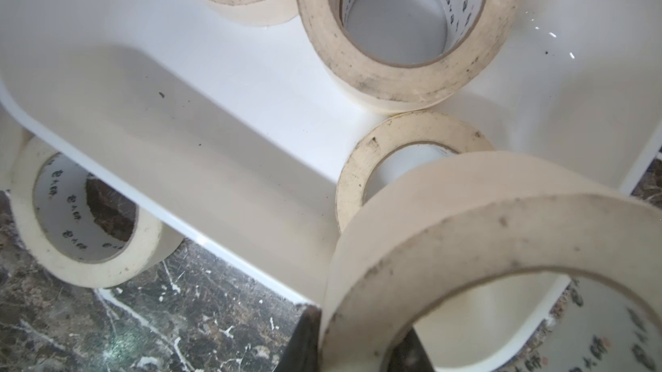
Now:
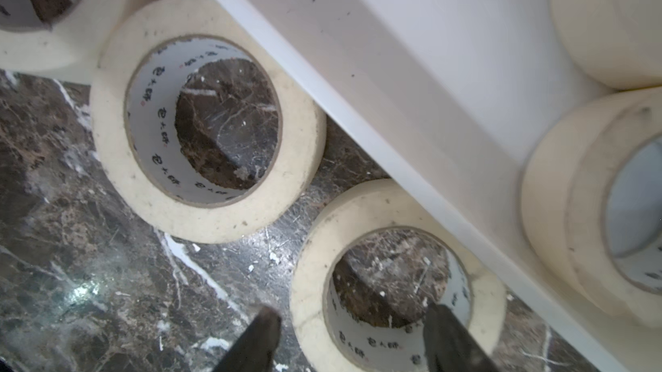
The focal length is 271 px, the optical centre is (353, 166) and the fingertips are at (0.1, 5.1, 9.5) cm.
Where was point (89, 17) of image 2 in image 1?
[0, 151]
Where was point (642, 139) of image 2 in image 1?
[377, 160]
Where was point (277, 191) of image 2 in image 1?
[143, 243]
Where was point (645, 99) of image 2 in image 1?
[372, 131]
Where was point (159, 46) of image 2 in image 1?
[48, 160]
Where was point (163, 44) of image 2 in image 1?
[50, 158]
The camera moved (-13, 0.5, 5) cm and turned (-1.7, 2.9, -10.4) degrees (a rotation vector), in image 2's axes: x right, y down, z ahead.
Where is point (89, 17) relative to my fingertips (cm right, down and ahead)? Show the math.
Match in image 1: (0, 151)
Lens distortion: small
Without the rotation = (0, 151) rotated by (1.7, -2.9, 10.4) degrees = (-32, 72)
Parallax in x = -32 - 89 = -121 px
Pixels from centre = -32 - 353 = -385 px
Depth = (focal length · move right - pixels from centre · move ahead) / parallax = (271 · (-13) - (-385) · 5) / (-121) = (-3523 - (-1925)) / (-121) = -1598 / (-121) = 13.2 cm
Right of the camera ≈ -13.0 cm
Down from the camera ≈ -6.8 cm
Offset = (right, down, depth) - fingertips = (-13.0, -6.8, 13.2) - (0.1, 5.1, 9.5) = (-13.1, -11.9, 3.7) cm
Between the fingers? no
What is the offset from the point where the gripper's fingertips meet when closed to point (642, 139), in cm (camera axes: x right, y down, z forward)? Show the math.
Match in image 1: (377, 160)
Lens distortion: small
Without the rotation = (377, 160) rotated by (1.7, -2.9, 10.4) degrees = (365, 155)
Parallax in x = 365 - 642 = -277 px
Pixels from centre = 365 - 353 = 12 px
Depth = (focal length · move right - pixels from centre · move ahead) / parallax = (271 · (-13) - 12 · 5) / (-277) = (-3523 - 60) / (-277) = -3583 / (-277) = 12.9 cm
Right of the camera = (x - centre x) · depth / focal length = (642 - 353) · 12.9 / 271 = 13.8 cm
Down from the camera = (y - centre y) · depth / focal length = (139 - 166) · 12.9 / 271 = -1.3 cm
Offset = (right, down, depth) - fingertips = (13.8, -1.3, 12.9) - (0.1, 5.1, 9.5) = (13.7, -6.4, 3.4) cm
Between the fingers? no
